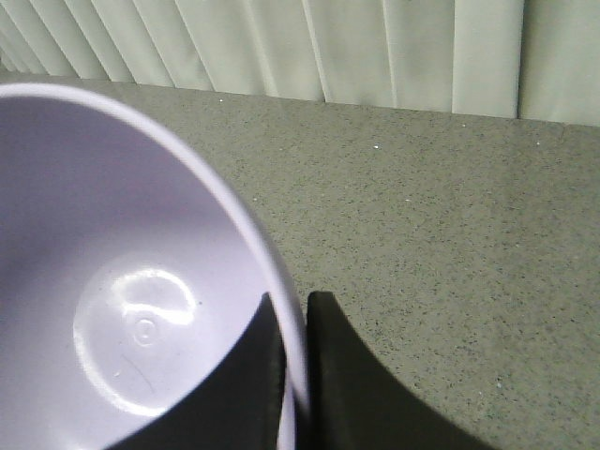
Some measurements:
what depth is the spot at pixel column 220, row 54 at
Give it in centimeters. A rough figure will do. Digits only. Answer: 90
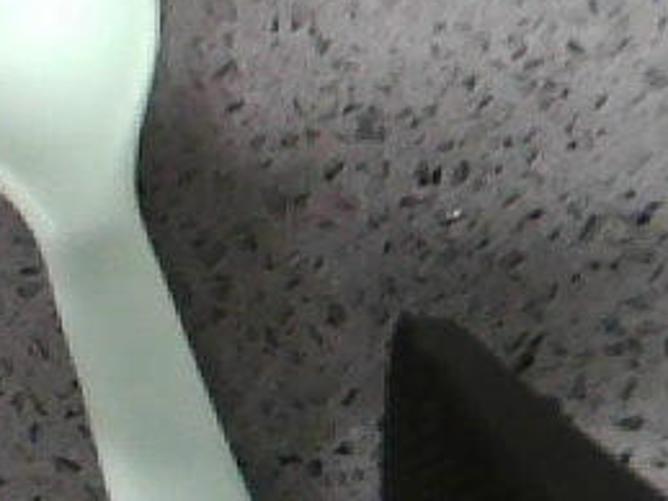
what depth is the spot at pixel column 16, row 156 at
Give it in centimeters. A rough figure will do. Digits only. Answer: 14
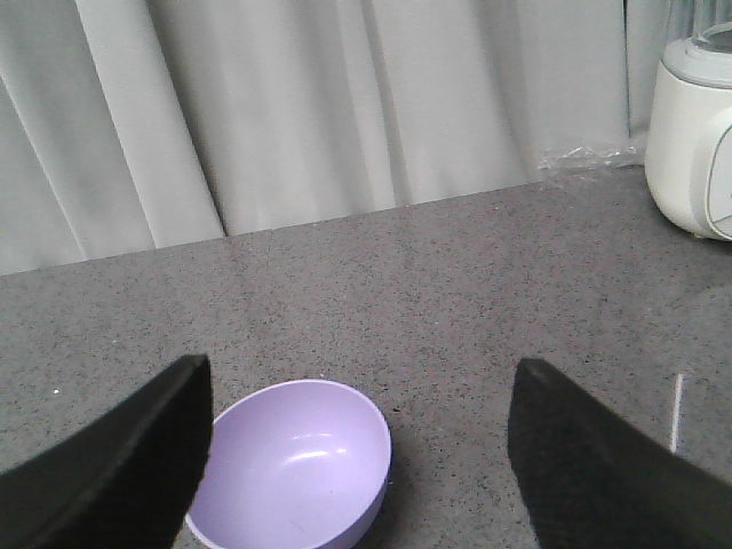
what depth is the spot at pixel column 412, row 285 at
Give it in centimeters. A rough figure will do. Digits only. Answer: 61
